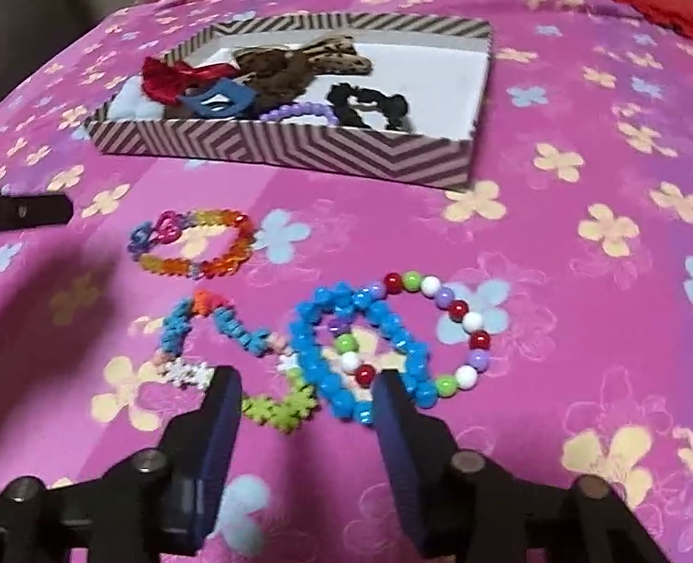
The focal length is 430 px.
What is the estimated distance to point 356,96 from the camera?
0.305 metres

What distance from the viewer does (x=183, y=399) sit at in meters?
0.183

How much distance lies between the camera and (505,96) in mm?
314

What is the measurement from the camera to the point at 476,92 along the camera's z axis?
0.318m

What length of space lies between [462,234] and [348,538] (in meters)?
0.160

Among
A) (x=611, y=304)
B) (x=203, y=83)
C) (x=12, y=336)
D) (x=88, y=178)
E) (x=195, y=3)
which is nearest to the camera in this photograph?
(x=611, y=304)

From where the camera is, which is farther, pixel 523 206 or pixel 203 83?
pixel 203 83

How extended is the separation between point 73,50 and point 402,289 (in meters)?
0.854

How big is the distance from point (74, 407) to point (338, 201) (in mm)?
191

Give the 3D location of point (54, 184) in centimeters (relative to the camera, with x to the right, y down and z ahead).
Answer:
(-27.5, -9.2, 33.1)

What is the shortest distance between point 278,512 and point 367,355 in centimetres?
7.7

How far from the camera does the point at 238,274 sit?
0.227 m

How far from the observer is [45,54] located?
1.055 m

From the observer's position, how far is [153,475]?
0.066m

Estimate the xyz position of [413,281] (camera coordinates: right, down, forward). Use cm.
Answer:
(3.2, 0.0, 20.1)

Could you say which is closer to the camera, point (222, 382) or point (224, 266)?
point (222, 382)

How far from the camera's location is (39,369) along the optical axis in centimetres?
20.0
